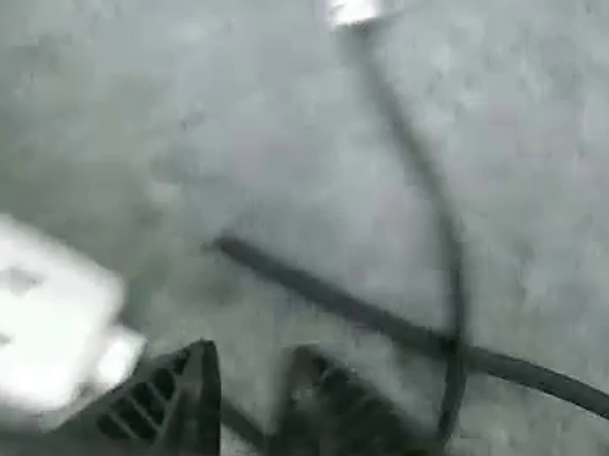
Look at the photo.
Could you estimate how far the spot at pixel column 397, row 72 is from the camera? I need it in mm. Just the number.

194

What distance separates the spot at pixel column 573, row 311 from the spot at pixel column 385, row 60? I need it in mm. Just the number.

76

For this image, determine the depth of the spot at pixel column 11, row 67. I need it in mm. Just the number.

170

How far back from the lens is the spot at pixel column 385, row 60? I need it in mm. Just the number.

193

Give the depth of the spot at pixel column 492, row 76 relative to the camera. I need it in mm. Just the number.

200

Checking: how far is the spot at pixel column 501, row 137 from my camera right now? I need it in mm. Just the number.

197

